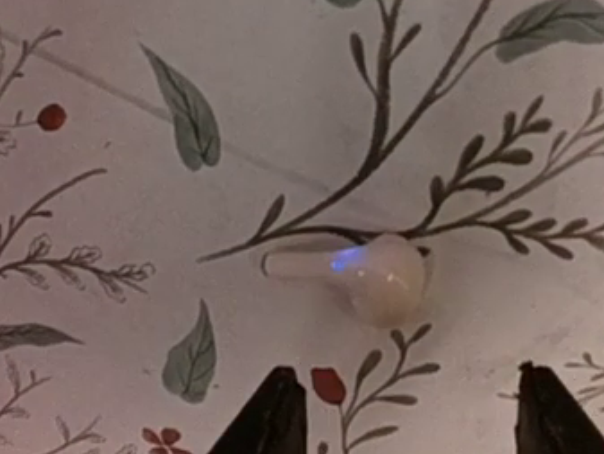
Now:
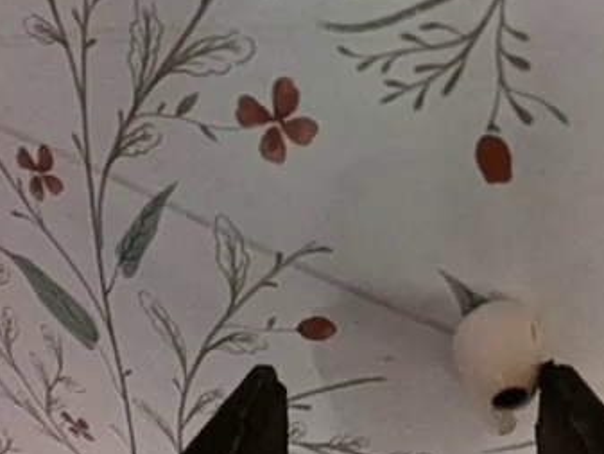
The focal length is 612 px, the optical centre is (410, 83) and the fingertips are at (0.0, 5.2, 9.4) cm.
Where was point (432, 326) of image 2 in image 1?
[137, 104]
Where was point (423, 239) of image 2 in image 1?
[128, 14]
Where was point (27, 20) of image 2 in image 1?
out of view
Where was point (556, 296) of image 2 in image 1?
[235, 66]
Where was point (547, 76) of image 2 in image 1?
out of view
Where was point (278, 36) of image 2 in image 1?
out of view
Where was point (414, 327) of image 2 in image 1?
[124, 107]
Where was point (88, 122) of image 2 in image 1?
out of view
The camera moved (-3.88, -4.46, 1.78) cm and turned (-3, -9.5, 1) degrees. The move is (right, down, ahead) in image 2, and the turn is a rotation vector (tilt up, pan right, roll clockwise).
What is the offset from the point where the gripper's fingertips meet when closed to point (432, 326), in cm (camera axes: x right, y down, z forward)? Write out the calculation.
Match in image 1: (137, 104)
Lens distortion: significant, but it mostly cancels in the depth
Corrected for the turn = (137, 104) rotated by (3, 9.5, -1) degrees = (252, 75)
Shift in y = 75 - 326 = -251 px
Pixels from centre = 75 - 83 = -8 px
Depth = (focal length * move down - pixels from centre * move ahead) / shift = (612 * (-4.46) - (-8) * 1.78) / (-251) = (-2729.52 - (-14.24)) / (-251) = -2715.28 / (-251) = 10.8 cm
Right of the camera ~ 0.4 cm
Down from the camera ~ 4.5 cm
Offset = (right, down, depth) - fingertips = (0.4, 4.5, 10.8) - (0.0, 5.2, 9.4) = (0.4, -0.7, 1.4) cm
Between the fingers? no
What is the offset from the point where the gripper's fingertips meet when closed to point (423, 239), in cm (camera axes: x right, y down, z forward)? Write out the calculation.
Match in image 1: (128, 14)
Lens distortion: significant, but it mostly cancels in the depth
Corrected for the turn = (128, 14) rotated by (3, 9.5, -1) degrees = (240, -10)
Shift in y = -10 - 239 = -249 px
Pixels from centre = -10 - 83 = -93 px
Depth = (focal length * move down - pixels from centre * move ahead) / shift = (612 * (-4.46) - (-93) * 1.78) / (-249) = (-2729.52 - (-165.54)) / (-249) = -2563.98 / (-249) = 10.3 cm
Right of the camera = (x - centre x) * depth / focal length = (423 - 410) * 10.3 / 612 = 0.2 cm
Down from the camera = (y - centre y) * depth / focal length = (239 - 83) * 10.3 / 612 = 2.6 cm
Offset = (right, down, depth) - fingertips = (0.2, 2.6, 10.3) - (0.0, 5.2, 9.4) = (0.2, -2.6, 0.9) cm
Between the fingers? no
